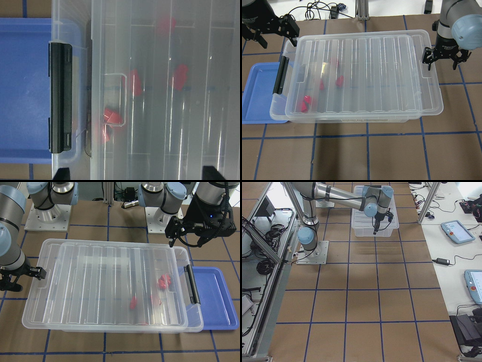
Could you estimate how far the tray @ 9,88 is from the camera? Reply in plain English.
51.3 centimeters from the camera.

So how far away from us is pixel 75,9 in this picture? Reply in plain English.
Its depth is about 39.9 centimeters.

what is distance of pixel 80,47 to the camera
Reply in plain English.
That's 46.5 centimeters.

